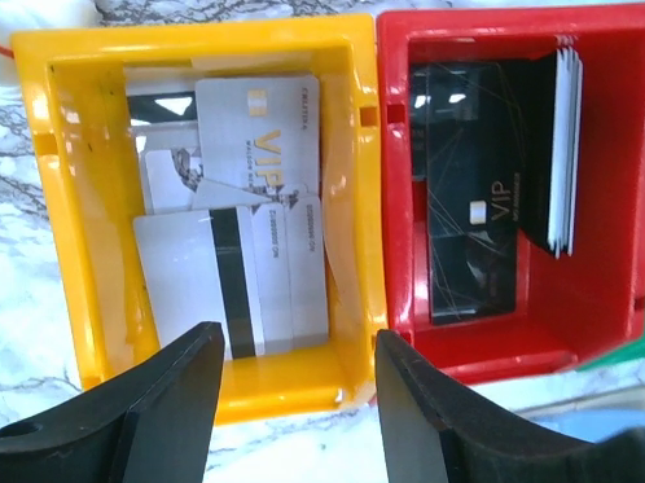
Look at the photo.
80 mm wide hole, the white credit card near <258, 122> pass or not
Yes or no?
Yes.
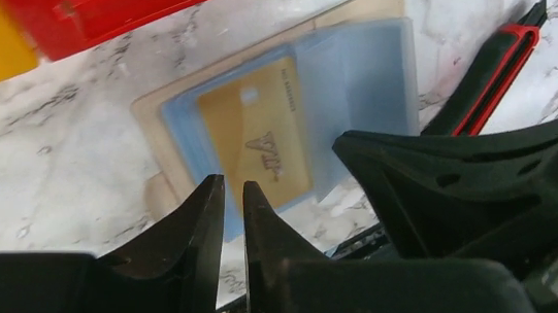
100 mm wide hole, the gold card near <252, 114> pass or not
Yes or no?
Yes.
